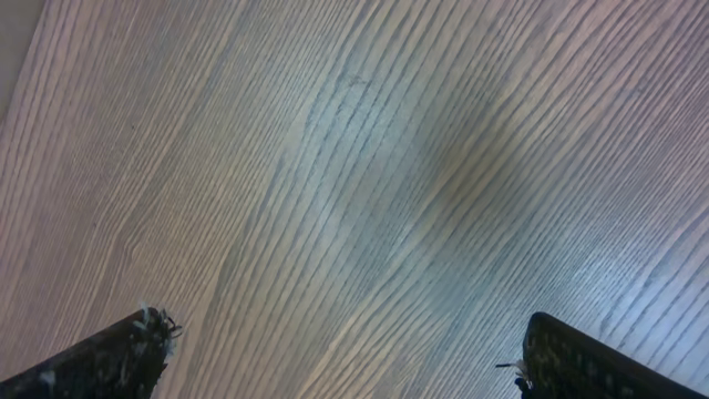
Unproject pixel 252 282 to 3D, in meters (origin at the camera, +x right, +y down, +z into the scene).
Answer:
(-0.089, 0.075, 0.322)

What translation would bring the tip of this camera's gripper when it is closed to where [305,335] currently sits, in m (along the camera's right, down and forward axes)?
(-0.041, 0.088, 0.226)

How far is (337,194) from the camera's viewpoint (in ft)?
0.980

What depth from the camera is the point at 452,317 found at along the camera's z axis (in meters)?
0.298

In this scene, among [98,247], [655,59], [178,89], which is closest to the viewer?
[655,59]

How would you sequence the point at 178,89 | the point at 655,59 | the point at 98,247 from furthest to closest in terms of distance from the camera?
the point at 98,247 → the point at 178,89 → the point at 655,59

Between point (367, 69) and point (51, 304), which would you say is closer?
point (367, 69)

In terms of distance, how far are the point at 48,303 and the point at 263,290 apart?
0.234 meters

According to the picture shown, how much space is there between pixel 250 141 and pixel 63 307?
266 mm

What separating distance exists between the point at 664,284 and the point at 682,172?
0.085 meters

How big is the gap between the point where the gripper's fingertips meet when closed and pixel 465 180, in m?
0.213

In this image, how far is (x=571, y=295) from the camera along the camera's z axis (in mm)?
281

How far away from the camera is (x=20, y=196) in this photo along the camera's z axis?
0.350 metres

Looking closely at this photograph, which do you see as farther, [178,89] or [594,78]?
[178,89]

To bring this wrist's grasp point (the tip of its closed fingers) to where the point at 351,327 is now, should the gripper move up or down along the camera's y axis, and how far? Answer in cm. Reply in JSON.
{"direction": "down", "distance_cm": 7.8}

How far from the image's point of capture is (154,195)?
0.326 m

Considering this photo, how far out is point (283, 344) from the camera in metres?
0.325

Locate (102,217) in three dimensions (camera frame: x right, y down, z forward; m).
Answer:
(-0.236, 0.019, 0.338)

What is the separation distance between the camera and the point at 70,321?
36.1 centimetres

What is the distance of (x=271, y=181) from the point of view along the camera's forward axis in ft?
1.004

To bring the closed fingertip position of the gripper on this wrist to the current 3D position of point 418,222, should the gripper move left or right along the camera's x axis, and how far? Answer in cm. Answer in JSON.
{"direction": "right", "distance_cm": 5.4}

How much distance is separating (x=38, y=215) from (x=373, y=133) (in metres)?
0.339

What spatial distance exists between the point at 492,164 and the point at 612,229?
10.2 centimetres

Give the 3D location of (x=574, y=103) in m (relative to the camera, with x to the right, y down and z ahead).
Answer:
(0.164, -0.069, 0.262)

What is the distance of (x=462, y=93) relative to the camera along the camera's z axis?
0.273 m

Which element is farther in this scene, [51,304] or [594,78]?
[51,304]

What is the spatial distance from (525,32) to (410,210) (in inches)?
6.13
